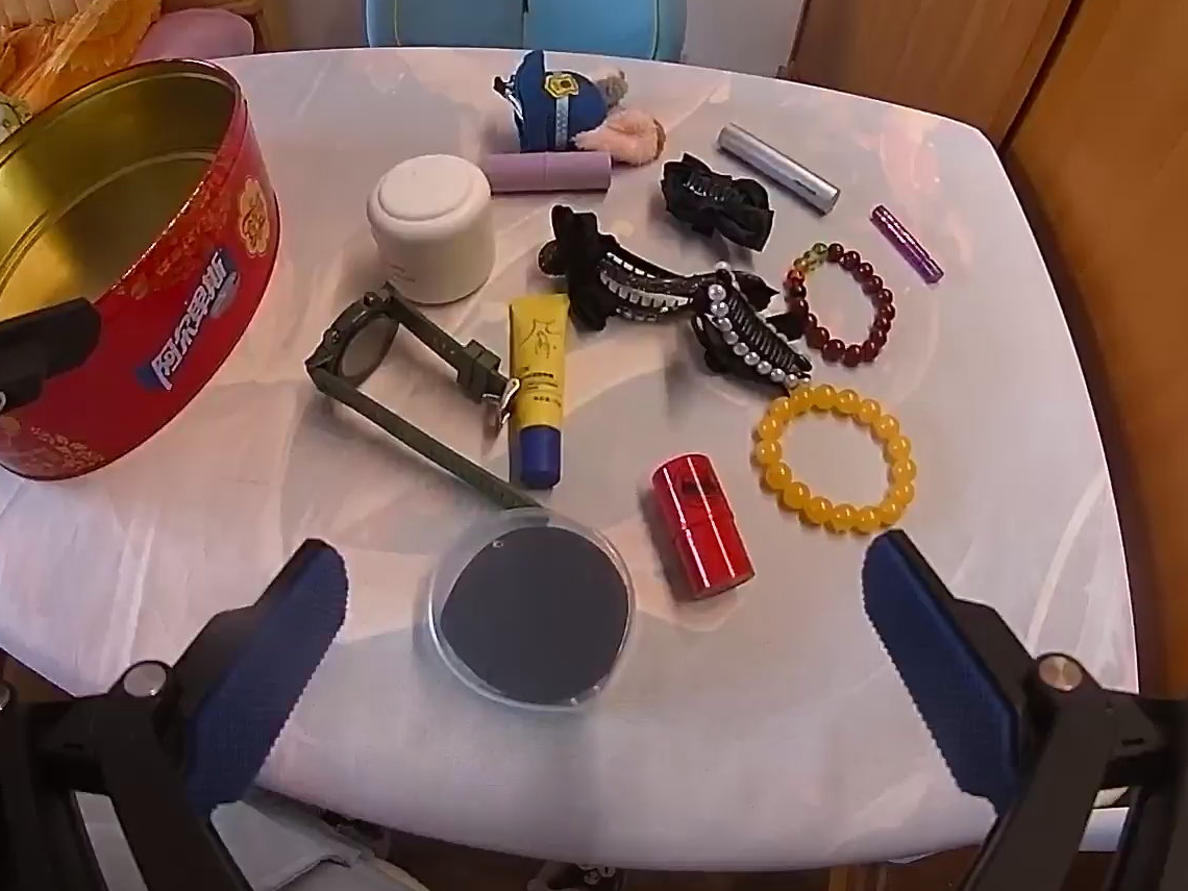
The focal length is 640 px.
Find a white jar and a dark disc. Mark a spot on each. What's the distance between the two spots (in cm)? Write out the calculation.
White jar: at (426, 209), depth ≈ 27.0 cm
Dark disc: at (537, 610), depth ≈ 21.8 cm
Offset across the image ≈ 16.7 cm
Depth offset = 27.0 - 21.8 = 5.2 cm
Total distance = √(offset across the image² + depth offset²) = √(16.7² + 5.2²) = 17.5 cm
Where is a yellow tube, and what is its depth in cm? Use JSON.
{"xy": [537, 318], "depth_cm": 29.8}
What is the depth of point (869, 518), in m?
0.252
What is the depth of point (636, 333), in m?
0.308
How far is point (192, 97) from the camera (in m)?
0.335
